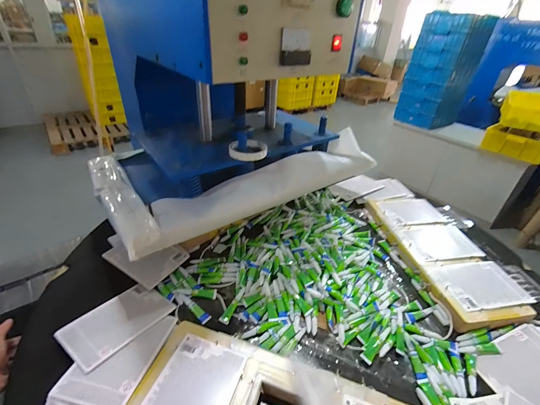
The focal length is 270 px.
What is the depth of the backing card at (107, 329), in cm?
51.1
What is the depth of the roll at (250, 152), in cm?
65.0
